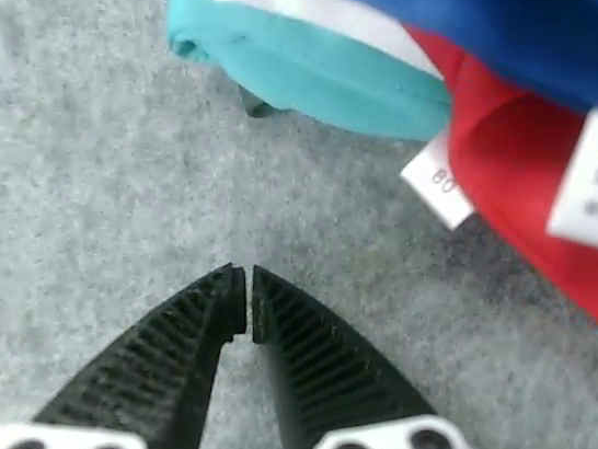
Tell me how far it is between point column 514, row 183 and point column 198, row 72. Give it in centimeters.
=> 9.4 centimeters
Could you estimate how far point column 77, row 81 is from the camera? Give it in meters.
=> 0.135 meters
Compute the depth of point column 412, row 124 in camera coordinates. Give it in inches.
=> 4.4 inches
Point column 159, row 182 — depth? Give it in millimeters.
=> 135 millimeters
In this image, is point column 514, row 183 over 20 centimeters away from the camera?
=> no
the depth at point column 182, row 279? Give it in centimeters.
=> 13.4 centimeters
